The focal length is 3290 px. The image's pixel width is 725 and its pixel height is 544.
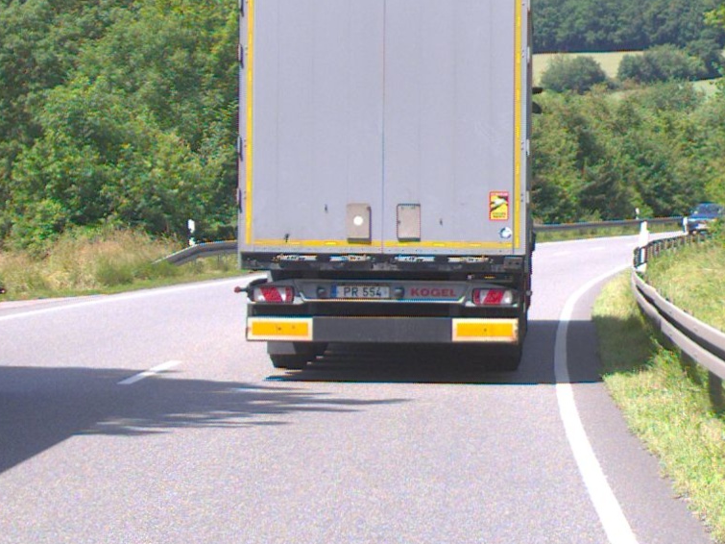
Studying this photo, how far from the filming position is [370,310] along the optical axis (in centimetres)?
2894

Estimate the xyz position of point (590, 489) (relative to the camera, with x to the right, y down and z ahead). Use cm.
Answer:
(125, 119, 1805)

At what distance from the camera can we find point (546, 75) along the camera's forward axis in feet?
90.8

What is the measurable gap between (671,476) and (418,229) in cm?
881

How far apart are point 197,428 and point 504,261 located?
18.1 feet

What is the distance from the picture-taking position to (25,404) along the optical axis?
24.9m

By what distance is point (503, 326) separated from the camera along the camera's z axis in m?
27.8

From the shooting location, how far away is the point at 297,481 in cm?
1866

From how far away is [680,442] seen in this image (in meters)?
21.3

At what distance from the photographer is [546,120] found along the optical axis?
90.8 ft

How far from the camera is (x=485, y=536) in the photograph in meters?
15.5

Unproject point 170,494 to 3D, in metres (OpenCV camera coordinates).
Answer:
(-1.03, 1.19, 17.69)

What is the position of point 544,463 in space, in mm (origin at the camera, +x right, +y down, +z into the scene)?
(1111, 1157, 20023)

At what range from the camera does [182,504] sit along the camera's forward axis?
56.0ft
